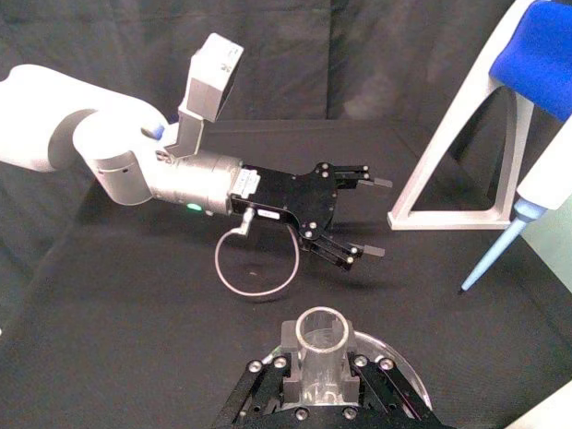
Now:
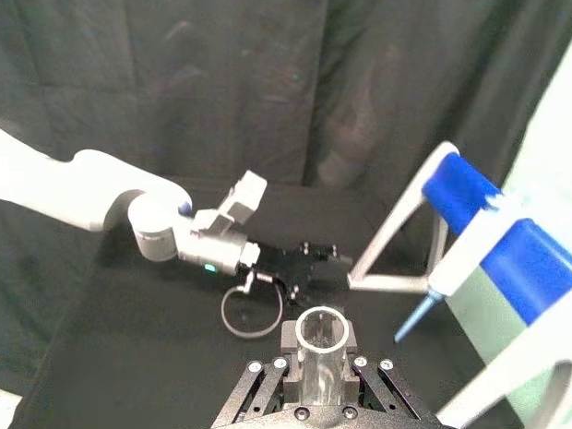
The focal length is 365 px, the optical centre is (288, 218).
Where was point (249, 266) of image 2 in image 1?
[245, 197]
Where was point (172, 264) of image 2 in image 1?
[165, 215]
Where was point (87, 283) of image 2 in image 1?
[61, 243]
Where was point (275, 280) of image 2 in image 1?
[284, 216]
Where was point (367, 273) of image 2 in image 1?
[414, 209]
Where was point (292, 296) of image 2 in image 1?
[308, 234]
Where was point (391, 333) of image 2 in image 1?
[453, 283]
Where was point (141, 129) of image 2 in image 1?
[128, 65]
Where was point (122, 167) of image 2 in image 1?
[69, 83]
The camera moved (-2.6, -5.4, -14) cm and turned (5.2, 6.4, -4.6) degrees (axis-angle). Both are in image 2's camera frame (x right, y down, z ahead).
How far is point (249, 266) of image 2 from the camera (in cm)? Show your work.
In image 1: (245, 197)
Lens distortion: small
Corrected for the turn = (245, 197) rotated by (-5.2, -6.4, 4.6) degrees = (204, 225)
Parallax in x = 204 - 249 = -45 px
Pixels from centre = 204 - 288 = -84 px
Depth = (focal length * move right - pixels from centre * move ahead) / parallax = (365 * (-2.6) - (-84) * (-14)) / (-45) = (-949 - 1176) / (-45) = -2125 / (-45) = 47.2 cm
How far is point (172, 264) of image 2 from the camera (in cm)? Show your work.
In image 1: (165, 215)
Lens distortion: small
Corrected for the turn = (165, 215) rotated by (-5.2, -6.4, 4.6) degrees = (117, 237)
Parallax in x = 117 - 172 = -55 px
Pixels from centre = 117 - 288 = -171 px
Depth = (focal length * move right - pixels from centre * move ahead) / parallax = (365 * (-2.6) - (-171) * (-14)) / (-55) = (-949 - 2394) / (-55) = -3343 / (-55) = 60.8 cm
